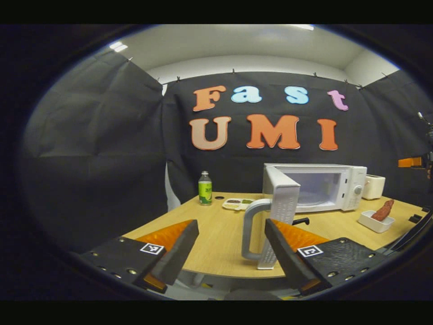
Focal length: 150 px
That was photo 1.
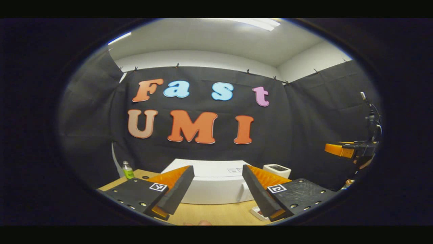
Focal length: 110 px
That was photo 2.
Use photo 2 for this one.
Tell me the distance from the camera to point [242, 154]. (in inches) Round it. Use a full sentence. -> From where the picture was taken, point [242, 154] is about 27 in away.
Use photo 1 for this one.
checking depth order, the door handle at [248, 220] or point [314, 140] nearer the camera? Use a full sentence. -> Of the two, the door handle at [248, 220] and point [314, 140], the one nearest the camera is the door handle at [248, 220].
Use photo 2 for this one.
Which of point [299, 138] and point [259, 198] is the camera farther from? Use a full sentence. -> Between point [259, 198] and point [299, 138], the one that lies farther from the camera is point [299, 138].
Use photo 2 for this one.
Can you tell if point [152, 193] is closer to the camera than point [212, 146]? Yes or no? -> Yes.
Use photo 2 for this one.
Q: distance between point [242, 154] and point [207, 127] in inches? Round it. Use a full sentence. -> The direct distance between point [242, 154] and point [207, 127] works out to 12 in.
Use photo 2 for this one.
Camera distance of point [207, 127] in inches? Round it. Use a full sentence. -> Relative to the camera, point [207, 127] sits at a depth of 28 in.
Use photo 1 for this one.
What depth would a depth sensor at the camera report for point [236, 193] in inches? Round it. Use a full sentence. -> Measured from the camera, point [236, 193] is 44 in away.
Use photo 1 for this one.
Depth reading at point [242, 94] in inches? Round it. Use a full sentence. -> The z-distance from the camera to point [242, 94] is 44 in.
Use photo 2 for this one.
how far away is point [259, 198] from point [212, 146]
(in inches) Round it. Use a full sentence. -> The Euclidean distance from point [212, 146] to point [259, 198] measures 26 in.
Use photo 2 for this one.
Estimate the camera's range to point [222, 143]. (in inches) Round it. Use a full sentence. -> The camera depth at point [222, 143] is 28 in.
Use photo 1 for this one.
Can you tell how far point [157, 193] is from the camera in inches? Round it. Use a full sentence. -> In camera coordinates, point [157, 193] has a depth of 46 in.
